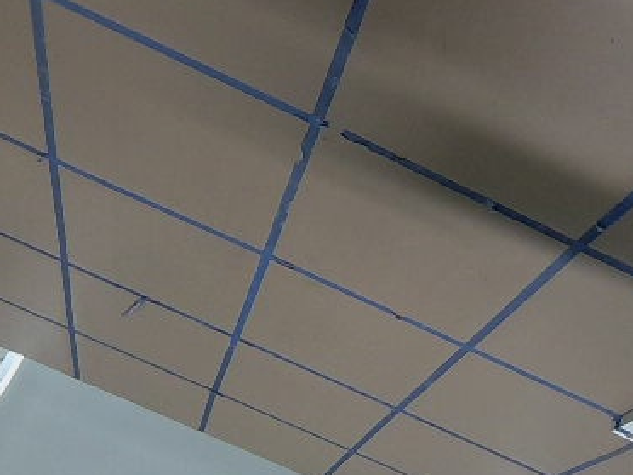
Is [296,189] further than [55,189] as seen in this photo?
No

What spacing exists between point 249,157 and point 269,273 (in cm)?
19.4

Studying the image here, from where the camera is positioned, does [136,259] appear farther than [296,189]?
Yes

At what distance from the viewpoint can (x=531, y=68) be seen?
0.519 meters

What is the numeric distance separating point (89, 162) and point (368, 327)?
1.138ft

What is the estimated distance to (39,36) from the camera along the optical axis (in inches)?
27.10

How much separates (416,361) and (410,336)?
0.062 m

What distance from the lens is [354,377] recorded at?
102.6cm

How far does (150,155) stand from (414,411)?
50.6cm

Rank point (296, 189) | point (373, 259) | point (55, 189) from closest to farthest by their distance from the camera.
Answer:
point (296, 189), point (373, 259), point (55, 189)

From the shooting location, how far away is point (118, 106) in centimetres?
72.9

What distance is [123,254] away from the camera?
0.975 m

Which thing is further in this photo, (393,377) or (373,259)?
(393,377)

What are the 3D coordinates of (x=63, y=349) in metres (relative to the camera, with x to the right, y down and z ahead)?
(-0.418, 0.187, 1.349)

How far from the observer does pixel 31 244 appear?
3.439ft

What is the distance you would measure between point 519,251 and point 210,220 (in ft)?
1.074

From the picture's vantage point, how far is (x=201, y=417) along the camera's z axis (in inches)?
54.99

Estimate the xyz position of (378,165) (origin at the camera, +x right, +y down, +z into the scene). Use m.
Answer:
(0.052, -0.060, 0.661)

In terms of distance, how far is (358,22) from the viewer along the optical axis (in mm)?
545

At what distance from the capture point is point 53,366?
1.450 metres

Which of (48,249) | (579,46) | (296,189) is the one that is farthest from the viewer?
(48,249)

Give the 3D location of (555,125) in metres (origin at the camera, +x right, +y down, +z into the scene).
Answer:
(0.169, -0.080, 0.551)

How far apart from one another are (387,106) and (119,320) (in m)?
0.684
